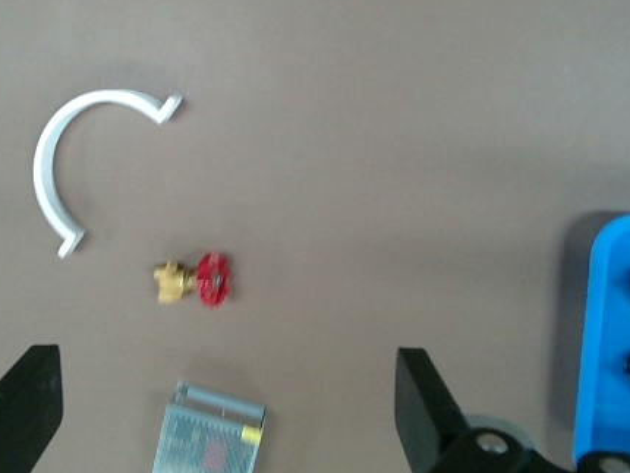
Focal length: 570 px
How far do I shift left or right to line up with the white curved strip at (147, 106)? left by 0.103m
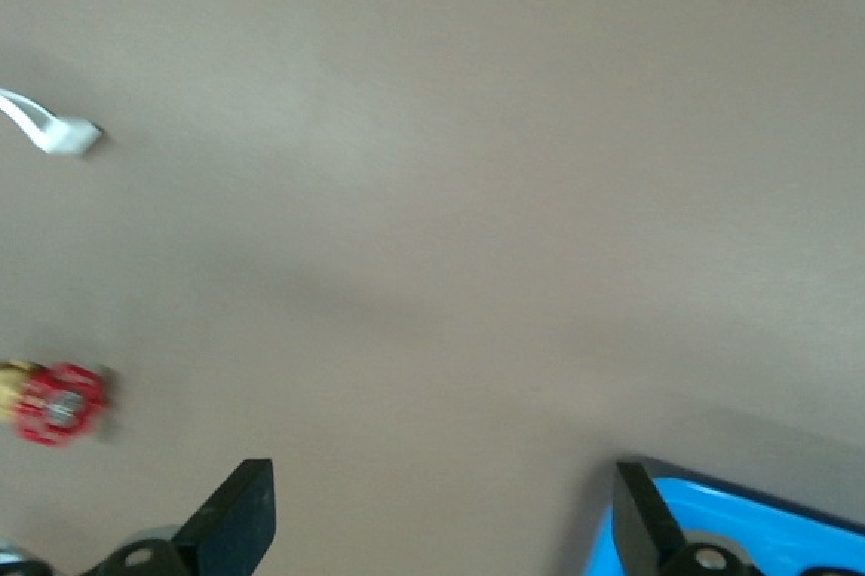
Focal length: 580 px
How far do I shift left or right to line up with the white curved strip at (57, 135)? left by 0.254m
